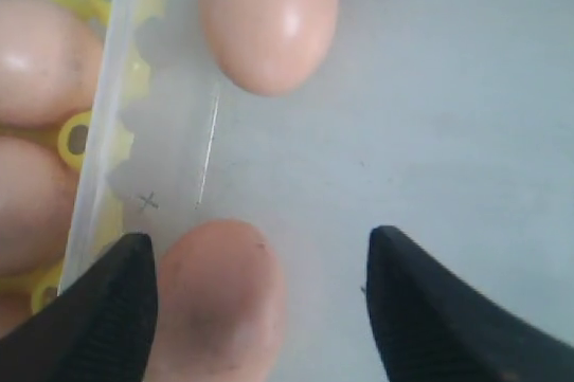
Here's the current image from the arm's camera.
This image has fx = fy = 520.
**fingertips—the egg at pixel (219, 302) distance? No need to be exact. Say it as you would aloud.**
Twenty-four millimetres

